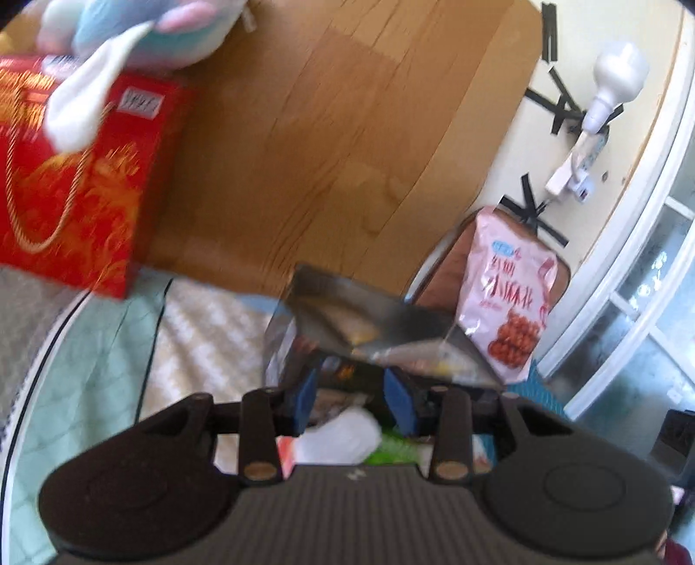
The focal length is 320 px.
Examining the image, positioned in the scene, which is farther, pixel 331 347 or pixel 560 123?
pixel 560 123

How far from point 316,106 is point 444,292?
32.0cm

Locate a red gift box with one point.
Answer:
(74, 187)

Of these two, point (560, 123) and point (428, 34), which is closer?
point (428, 34)

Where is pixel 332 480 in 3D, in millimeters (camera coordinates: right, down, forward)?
(-5, 36, 57)

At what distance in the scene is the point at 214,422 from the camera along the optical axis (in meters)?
0.09

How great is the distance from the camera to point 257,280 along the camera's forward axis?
391 millimetres

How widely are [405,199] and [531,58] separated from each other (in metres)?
0.29

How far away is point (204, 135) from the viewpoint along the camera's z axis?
27.6cm

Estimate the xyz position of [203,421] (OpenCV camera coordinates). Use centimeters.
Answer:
(-4.1, 3.3, 7.6)

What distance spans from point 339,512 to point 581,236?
2.342 ft

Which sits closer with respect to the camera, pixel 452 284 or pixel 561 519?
pixel 561 519

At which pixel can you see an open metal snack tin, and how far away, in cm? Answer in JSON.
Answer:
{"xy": [382, 322], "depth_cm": 32.0}

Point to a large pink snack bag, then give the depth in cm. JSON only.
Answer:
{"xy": [508, 300], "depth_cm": 41.5}

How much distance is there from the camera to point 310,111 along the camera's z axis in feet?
0.96

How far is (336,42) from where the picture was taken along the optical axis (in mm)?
254

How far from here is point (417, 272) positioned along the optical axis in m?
0.47

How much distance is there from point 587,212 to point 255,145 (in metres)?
0.62

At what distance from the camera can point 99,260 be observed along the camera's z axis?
213 mm

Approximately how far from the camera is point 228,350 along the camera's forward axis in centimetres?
26.4
